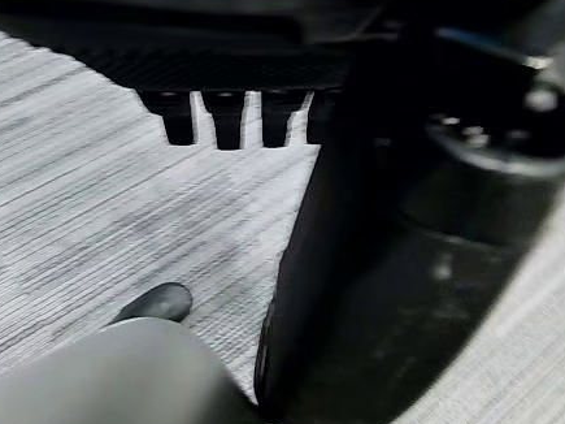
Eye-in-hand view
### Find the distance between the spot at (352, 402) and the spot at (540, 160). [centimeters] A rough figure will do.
Close to 6 cm.

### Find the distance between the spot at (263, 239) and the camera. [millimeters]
I'd estimate 652 mm.

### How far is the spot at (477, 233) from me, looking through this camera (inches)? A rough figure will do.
I'd estimate 2 in.

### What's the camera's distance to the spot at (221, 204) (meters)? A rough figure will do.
Approximately 0.64 m.

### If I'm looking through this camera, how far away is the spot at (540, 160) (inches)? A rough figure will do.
Its depth is about 2 in.

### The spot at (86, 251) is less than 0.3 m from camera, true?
nope

